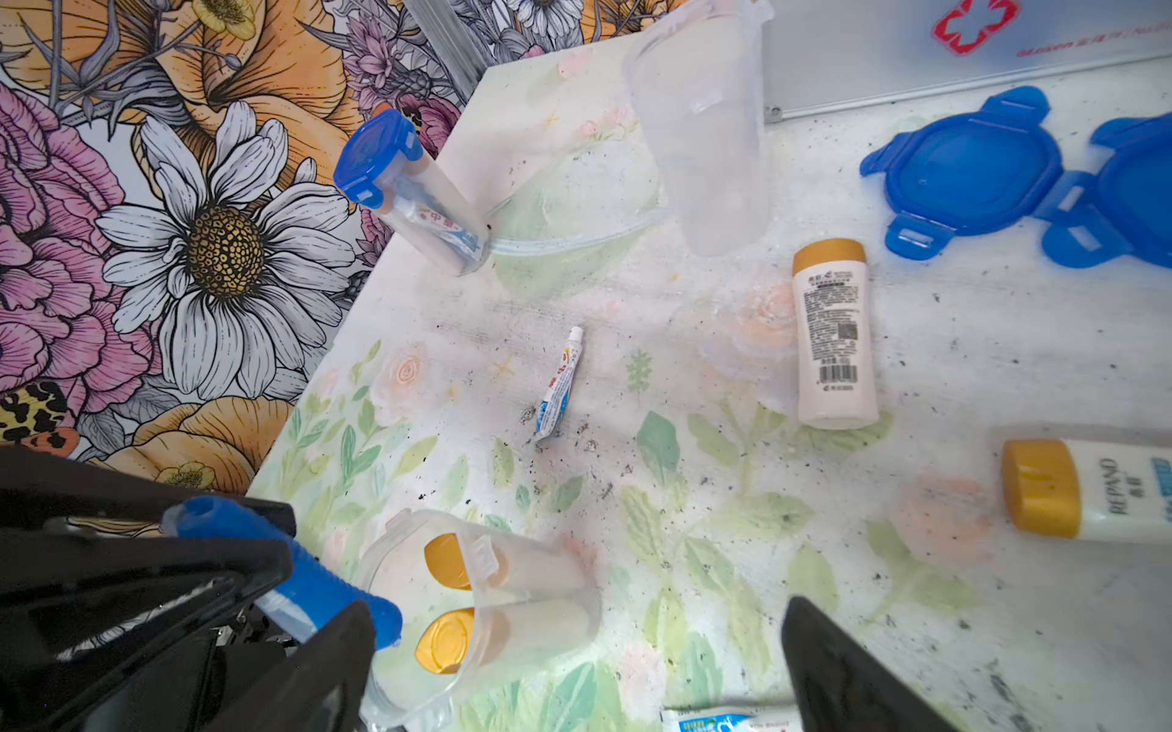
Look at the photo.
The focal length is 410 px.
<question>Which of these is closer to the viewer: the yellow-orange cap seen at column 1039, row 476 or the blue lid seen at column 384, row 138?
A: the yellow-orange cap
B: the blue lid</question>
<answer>A</answer>
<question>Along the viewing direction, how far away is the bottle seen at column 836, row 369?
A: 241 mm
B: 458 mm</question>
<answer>A</answer>
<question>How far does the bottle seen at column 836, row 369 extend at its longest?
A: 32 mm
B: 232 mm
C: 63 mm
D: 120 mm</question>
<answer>D</answer>
